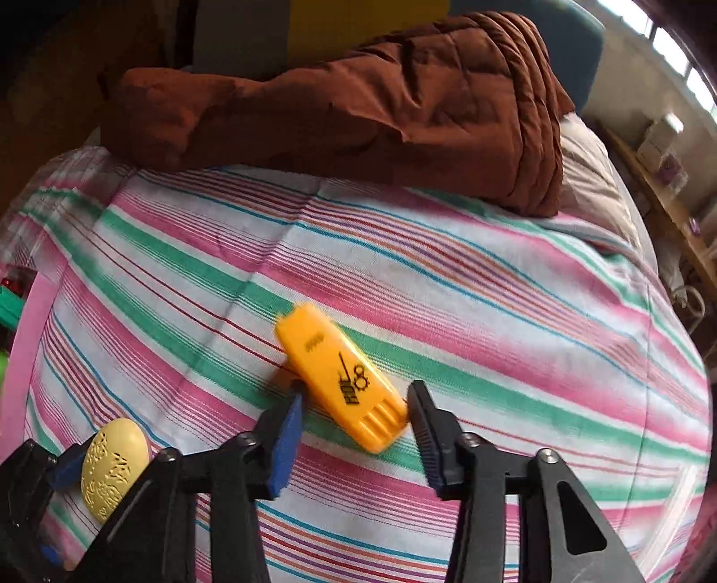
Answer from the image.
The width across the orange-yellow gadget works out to 0.026 metres.
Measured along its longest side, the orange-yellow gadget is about 0.068 metres.
